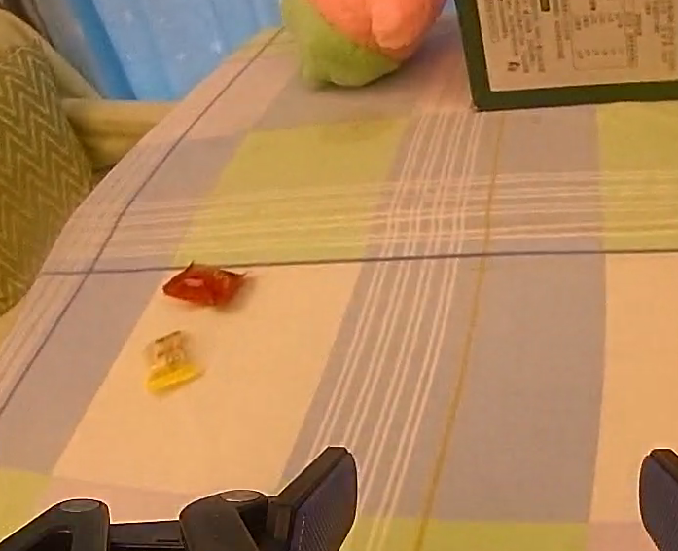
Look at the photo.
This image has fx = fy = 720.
The candy near [201, 285] or the pink-green plush near [365, 6], which one's closer?
Answer: candy
closest to cam between the packet near [170, 363] and the green box near [593, 25]?
Answer: packet
How far does the camera sit from point [576, 202] (meters)? Just the number.
Answer: 0.439
